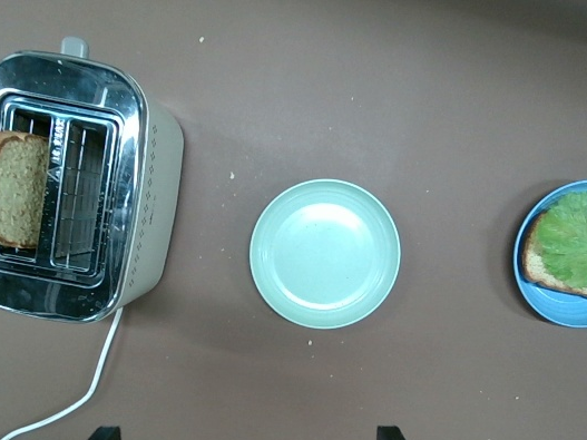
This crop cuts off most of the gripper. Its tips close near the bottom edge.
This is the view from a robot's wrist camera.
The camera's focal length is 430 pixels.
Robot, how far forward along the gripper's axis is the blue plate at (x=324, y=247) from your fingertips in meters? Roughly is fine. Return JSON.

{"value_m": 0.43}

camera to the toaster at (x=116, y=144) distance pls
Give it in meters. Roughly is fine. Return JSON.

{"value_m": 0.40}

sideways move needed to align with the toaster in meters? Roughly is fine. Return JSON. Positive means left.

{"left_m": 0.14}

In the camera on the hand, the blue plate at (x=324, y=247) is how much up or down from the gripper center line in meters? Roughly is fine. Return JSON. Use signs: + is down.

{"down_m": -0.06}

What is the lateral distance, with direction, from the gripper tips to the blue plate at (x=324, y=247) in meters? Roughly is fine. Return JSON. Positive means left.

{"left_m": -0.07}

